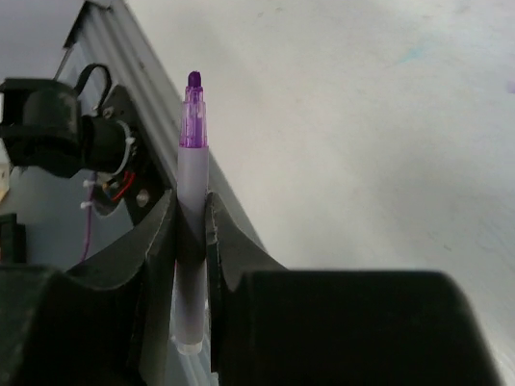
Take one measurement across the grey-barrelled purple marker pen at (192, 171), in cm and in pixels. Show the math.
Physical size: about 10.9 cm
Edges: (189, 353), (195, 71)
Size in pixels = sqrt((195 - 189)^2 + (353 - 71)^2) = 282 px
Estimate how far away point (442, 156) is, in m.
0.216
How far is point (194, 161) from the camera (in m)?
0.132
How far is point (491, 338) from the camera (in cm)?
18.7
